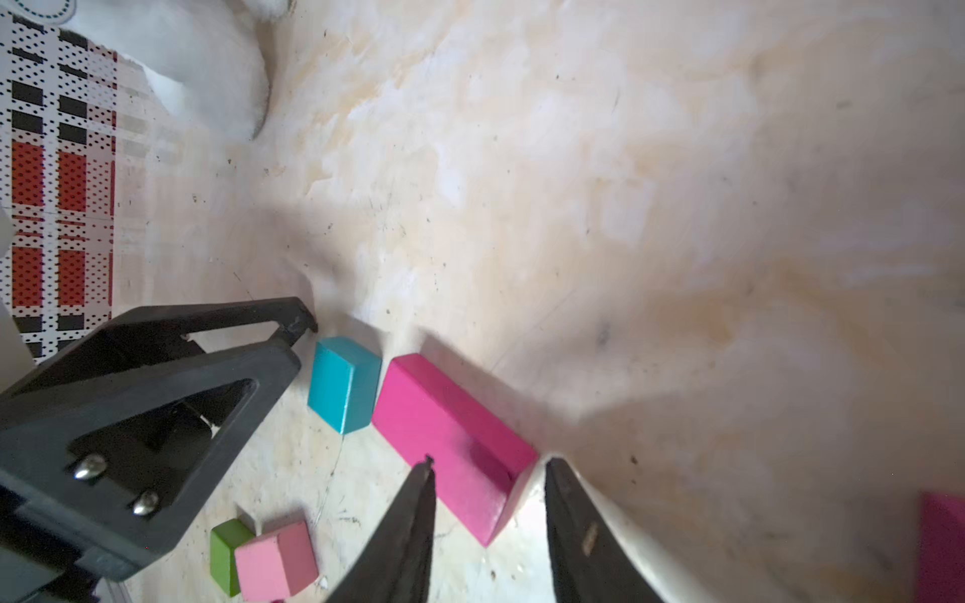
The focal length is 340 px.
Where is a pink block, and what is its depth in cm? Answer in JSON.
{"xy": [430, 419], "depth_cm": 11.4}
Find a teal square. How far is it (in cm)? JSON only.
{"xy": [347, 367], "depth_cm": 14.0}
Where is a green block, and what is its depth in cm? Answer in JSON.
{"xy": [229, 534], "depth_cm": 21.9}
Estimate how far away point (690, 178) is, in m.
0.086
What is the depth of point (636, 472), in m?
0.093
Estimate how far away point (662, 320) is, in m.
0.090
